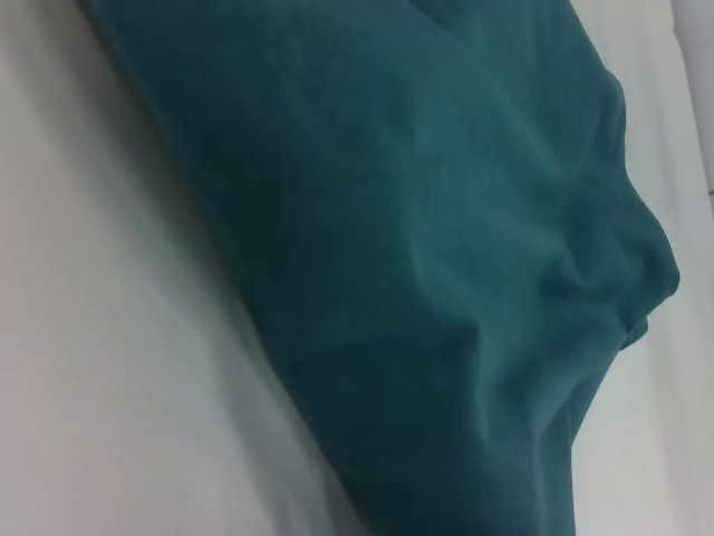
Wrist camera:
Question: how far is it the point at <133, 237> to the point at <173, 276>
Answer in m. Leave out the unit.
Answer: 0.014

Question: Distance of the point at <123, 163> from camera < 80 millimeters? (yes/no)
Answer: no

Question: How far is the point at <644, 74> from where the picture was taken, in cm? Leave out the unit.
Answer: 60.0

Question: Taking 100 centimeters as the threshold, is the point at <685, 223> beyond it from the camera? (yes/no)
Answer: no

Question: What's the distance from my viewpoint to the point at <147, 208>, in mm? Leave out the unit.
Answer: 170

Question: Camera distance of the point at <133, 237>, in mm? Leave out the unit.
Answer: 165

